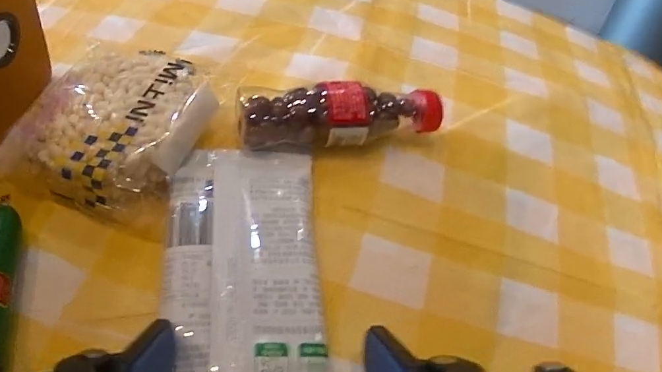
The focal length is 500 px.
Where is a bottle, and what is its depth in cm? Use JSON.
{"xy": [336, 111], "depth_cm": 21.1}
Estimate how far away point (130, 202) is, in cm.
20.3
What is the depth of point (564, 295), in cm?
19.1
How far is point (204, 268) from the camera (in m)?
0.186
